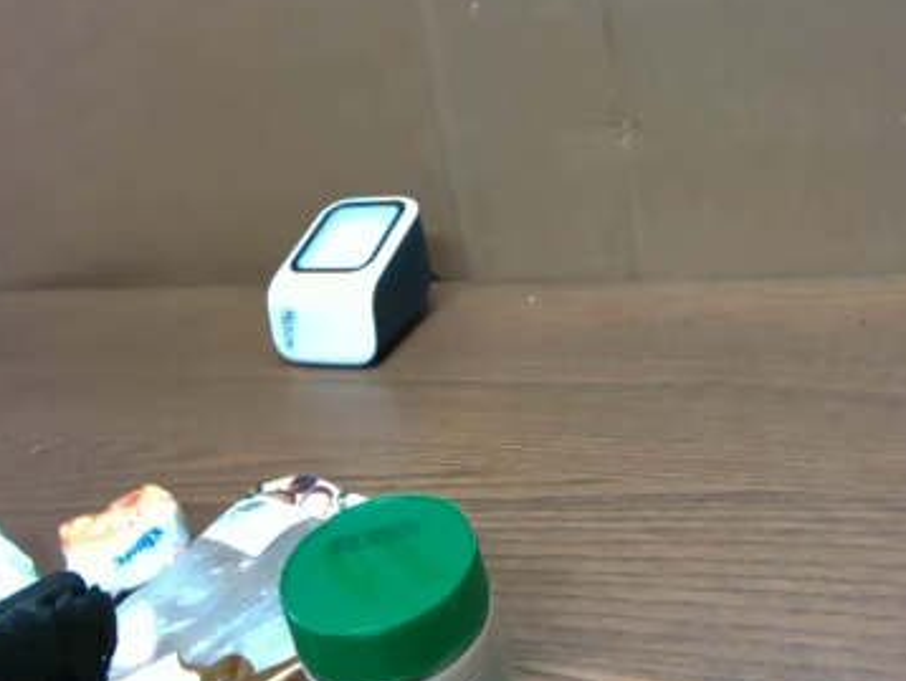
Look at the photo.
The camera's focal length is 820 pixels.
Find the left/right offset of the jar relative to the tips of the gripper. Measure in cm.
Best guess: 4.7 cm left.
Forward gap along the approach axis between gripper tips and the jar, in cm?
The jar: 12.5 cm.
